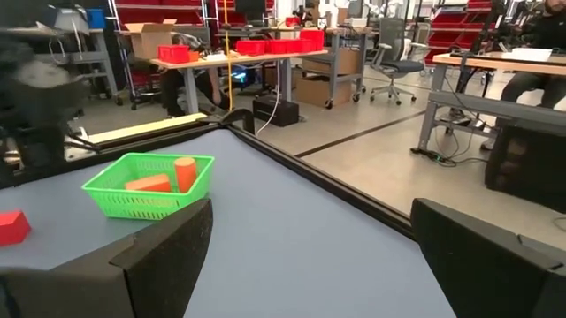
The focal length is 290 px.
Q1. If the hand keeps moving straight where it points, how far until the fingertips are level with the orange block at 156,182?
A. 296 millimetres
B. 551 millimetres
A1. A. 296 millimetres

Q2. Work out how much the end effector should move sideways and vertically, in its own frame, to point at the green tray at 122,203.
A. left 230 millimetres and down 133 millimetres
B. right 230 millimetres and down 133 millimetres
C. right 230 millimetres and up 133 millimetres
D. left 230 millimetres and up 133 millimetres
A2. A. left 230 millimetres and down 133 millimetres

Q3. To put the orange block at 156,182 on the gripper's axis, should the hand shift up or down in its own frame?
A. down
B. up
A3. A. down

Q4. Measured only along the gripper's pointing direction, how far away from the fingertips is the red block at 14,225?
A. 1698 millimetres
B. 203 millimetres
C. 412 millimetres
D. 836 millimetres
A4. B. 203 millimetres

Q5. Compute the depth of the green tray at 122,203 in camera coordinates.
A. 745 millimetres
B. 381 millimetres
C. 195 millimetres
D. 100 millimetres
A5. B. 381 millimetres

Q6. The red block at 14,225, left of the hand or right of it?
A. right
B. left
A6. B. left

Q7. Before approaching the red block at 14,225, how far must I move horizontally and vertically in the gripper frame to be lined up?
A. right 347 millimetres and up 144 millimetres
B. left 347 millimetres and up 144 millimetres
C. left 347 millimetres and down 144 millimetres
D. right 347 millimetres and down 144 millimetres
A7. C. left 347 millimetres and down 144 millimetres

